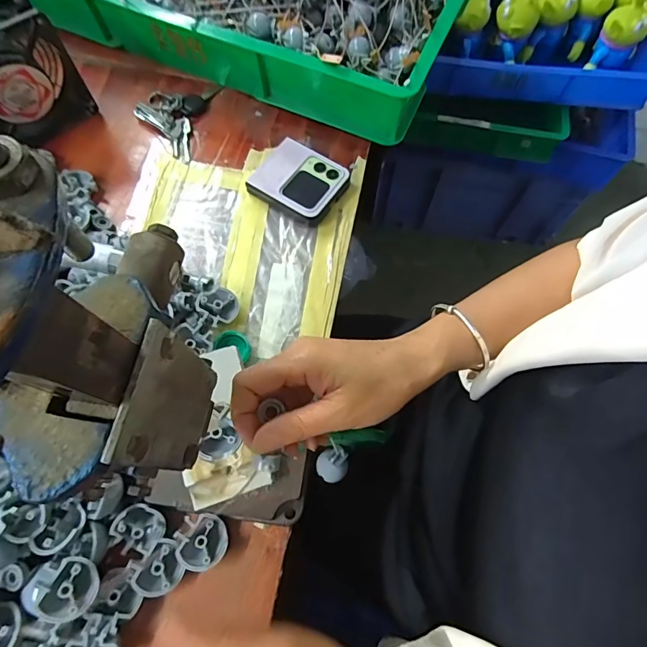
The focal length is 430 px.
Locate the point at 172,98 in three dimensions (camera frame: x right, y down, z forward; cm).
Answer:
(-17.4, -26.2, 49.3)

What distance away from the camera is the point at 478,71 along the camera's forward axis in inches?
29.39

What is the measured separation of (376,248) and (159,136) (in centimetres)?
81.0

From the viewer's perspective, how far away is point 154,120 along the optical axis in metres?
0.493

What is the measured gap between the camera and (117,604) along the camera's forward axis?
0.321 meters

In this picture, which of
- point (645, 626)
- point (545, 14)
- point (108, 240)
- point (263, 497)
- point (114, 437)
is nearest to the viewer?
point (114, 437)

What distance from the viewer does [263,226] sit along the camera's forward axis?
44.7 centimetres

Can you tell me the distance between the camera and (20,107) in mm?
449

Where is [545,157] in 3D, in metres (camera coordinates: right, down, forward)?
(0.456, -0.343, 0.837)

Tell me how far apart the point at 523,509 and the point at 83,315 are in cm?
23.5

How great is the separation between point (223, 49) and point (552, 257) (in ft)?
1.322

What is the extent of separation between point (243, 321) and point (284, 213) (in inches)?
4.94

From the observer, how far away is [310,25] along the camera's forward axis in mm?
466

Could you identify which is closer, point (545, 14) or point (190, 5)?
point (190, 5)

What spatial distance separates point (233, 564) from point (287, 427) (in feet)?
0.509

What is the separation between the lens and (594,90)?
0.774 metres

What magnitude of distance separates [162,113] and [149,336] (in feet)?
1.411

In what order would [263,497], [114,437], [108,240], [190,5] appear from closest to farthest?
[114,437]
[263,497]
[108,240]
[190,5]

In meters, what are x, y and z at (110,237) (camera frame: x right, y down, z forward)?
(-0.210, -0.086, 0.429)

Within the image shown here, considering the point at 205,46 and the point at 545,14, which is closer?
the point at 205,46

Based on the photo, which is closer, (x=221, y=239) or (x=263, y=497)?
(x=263, y=497)

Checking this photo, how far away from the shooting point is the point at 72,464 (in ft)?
0.480

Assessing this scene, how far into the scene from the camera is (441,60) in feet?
2.437
